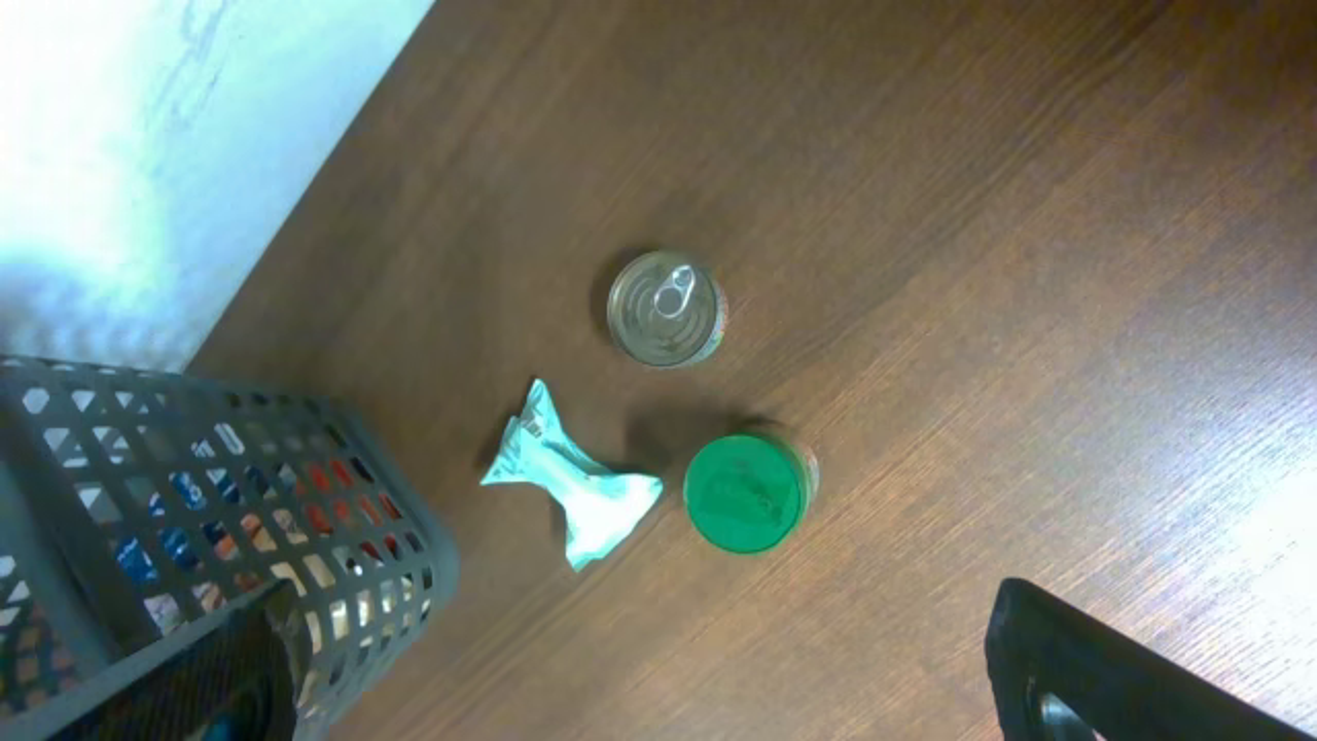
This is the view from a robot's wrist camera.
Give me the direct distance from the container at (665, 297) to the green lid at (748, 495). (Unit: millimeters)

roughly 141 mm

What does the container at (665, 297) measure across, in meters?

roughly 0.079 m

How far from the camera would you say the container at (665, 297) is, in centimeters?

roughly 43.4 cm

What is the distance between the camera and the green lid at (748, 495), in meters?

roughly 0.365 m

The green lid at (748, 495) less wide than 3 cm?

no

